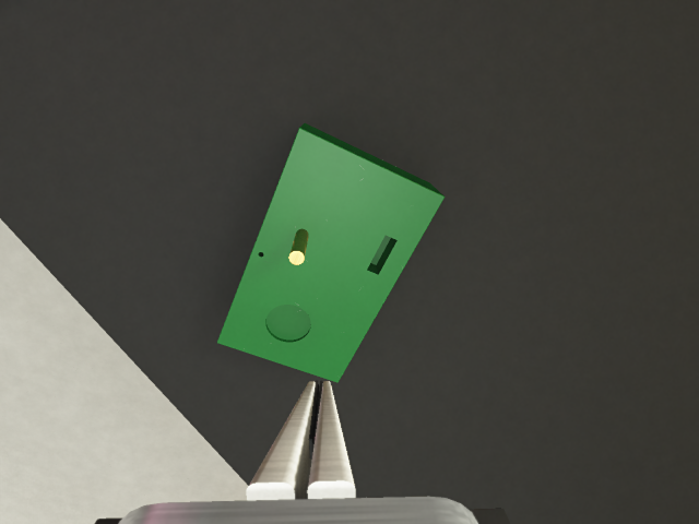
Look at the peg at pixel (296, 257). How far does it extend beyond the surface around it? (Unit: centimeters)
4cm.
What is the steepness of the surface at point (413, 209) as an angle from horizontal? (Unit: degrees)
0°.
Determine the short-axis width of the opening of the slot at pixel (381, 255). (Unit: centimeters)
1cm.
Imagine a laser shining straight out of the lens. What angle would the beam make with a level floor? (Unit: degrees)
65°.
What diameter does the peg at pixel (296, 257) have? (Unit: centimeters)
1cm.
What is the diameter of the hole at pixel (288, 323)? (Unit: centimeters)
4cm.
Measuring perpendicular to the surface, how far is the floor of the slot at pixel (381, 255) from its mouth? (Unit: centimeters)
2cm.
